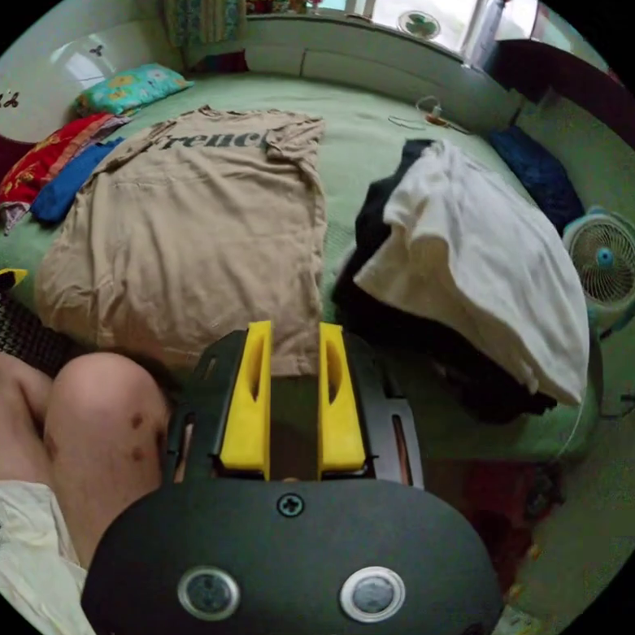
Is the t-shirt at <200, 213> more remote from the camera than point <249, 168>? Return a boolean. False
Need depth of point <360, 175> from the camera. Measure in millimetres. Approximately 398 millimetres.
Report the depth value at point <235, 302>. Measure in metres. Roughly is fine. Approximately 0.26 metres.
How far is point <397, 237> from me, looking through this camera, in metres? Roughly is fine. Approximately 0.16 metres.
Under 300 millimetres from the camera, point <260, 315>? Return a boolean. True
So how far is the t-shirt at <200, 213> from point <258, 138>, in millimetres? Approximately 284 millimetres.
